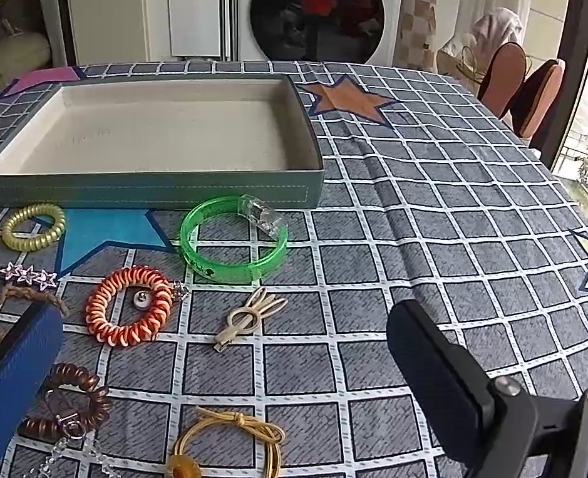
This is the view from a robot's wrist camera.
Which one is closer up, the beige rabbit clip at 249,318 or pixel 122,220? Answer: The beige rabbit clip at 249,318
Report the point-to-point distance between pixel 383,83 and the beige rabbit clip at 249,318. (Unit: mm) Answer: Around 457 mm
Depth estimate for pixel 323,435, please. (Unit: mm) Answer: Around 181 mm
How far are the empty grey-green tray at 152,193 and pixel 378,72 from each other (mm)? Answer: Around 455 mm
